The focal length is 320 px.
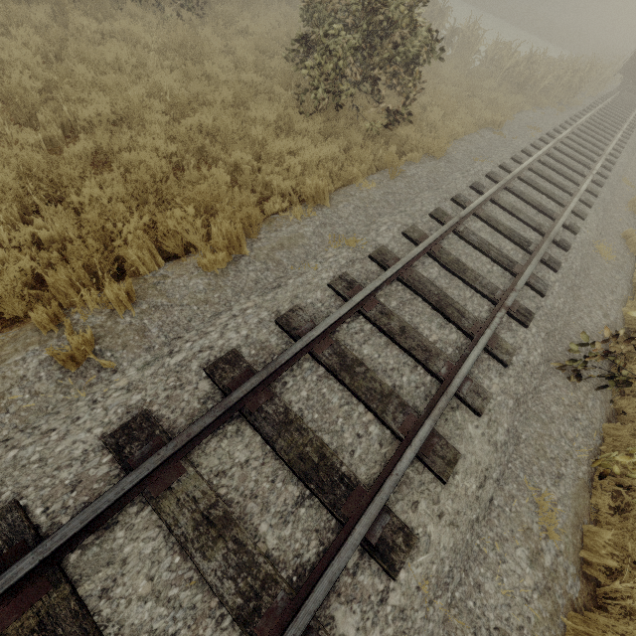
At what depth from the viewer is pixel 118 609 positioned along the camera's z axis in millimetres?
2150

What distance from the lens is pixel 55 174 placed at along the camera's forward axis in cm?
459

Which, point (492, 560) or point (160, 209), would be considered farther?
point (160, 209)

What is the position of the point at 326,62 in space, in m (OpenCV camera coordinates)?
(0.19, -5.79, 7.20)

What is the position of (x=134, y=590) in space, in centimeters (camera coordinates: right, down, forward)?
(-128, 190, 222)

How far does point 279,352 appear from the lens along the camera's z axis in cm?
359

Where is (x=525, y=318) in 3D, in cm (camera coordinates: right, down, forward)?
(325, 1, 499)

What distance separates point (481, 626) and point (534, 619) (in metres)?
0.59

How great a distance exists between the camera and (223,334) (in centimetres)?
356

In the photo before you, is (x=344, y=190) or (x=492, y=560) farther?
(x=344, y=190)

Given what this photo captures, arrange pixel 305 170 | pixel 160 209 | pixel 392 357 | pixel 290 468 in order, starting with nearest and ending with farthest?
pixel 290 468, pixel 392 357, pixel 160 209, pixel 305 170

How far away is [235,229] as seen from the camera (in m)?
4.69

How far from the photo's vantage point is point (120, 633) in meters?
2.09

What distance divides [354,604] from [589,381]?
4.75 meters

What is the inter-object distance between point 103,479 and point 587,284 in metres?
8.46

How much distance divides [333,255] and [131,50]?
7.23 metres

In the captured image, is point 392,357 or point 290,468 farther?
point 392,357

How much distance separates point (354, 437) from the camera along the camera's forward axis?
3.26m

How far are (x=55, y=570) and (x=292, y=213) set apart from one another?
5011 mm

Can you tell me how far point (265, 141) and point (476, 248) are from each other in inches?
193

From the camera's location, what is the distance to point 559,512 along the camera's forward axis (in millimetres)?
3551

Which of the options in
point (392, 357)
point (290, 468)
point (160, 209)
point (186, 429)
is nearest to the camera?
point (186, 429)

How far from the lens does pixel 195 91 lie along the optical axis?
23.4ft
